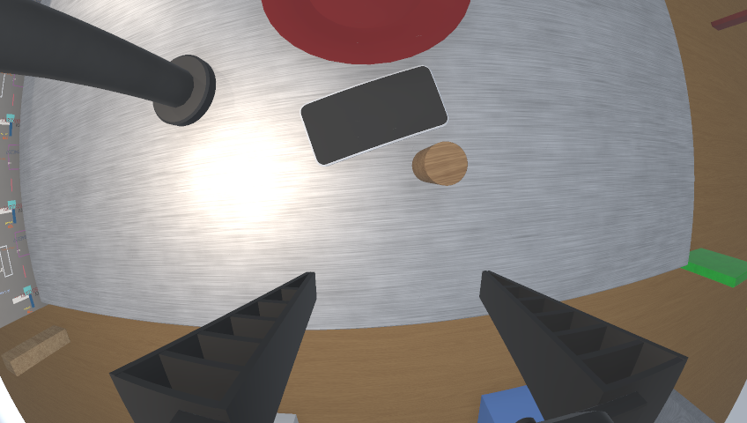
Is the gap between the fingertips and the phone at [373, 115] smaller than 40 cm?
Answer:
yes
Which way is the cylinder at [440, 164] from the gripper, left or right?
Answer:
The lateral correction needed for the cylinder at [440, 164] is to the right.
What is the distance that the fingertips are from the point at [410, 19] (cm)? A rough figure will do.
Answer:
The Euclidean distance from the gripper fingertips to the point at [410, 19] is 31 cm.
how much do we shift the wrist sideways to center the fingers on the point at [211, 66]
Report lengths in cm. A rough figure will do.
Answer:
The left/right gap between the gripper fingers and the point at [211, 66] measures 22 cm to the left.
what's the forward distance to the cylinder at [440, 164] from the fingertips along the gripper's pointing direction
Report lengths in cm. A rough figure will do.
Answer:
Along the gripper's pointing direction, the cylinder at [440, 164] lies ahead of the fingertips by 12 cm.
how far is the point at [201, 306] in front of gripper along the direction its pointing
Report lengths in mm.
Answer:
Along the tool axis, the point at [201, 306] sits beyond the tool tip by 185 mm.
